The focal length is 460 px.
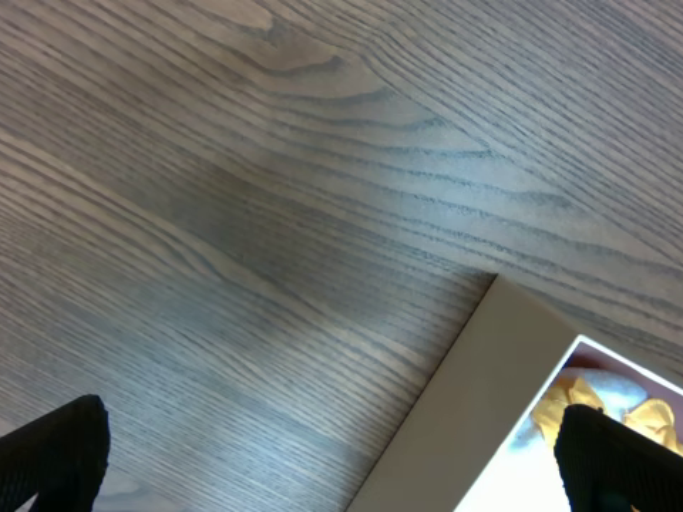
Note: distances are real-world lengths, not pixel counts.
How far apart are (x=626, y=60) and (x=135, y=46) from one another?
0.835ft

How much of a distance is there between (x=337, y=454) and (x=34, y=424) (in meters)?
0.233

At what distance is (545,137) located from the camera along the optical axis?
24.8cm

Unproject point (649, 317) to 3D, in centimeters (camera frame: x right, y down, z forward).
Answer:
(18.0, 3.6, 26.9)

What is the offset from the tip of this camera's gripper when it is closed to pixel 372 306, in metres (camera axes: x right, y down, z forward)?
(0.019, -0.005, 0.170)

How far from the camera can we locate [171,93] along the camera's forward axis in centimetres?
24.0

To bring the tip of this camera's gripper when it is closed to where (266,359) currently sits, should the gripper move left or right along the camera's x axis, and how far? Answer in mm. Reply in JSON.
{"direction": "left", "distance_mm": 42}

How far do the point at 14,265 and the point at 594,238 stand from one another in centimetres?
32.7

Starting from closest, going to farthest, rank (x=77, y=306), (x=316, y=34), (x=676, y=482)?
1. (x=676, y=482)
2. (x=316, y=34)
3. (x=77, y=306)

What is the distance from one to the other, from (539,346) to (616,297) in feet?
0.363

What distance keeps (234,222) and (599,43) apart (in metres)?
0.214

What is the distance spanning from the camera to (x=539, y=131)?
0.810 ft

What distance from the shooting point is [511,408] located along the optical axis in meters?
0.185

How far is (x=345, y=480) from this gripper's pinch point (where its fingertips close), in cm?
22.0

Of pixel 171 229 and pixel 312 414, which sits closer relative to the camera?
pixel 171 229

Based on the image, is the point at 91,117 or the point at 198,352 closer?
the point at 91,117

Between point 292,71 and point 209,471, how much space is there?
0.241 metres

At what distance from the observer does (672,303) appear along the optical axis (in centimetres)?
26.7

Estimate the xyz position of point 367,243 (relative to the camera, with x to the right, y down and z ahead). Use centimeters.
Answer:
(1.4, -0.7, 25.8)

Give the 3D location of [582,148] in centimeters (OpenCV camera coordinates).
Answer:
(13.0, -5.8, 24.9)

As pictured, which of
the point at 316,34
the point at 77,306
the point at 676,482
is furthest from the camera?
the point at 77,306

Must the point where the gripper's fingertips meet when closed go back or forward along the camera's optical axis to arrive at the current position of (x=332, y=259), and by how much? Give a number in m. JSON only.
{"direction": "forward", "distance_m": 0.164}

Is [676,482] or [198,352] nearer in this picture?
[676,482]

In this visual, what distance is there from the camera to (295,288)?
0.860 feet

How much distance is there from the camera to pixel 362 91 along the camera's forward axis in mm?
242

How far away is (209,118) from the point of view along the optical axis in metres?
0.243

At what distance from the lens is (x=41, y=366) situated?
0.886ft
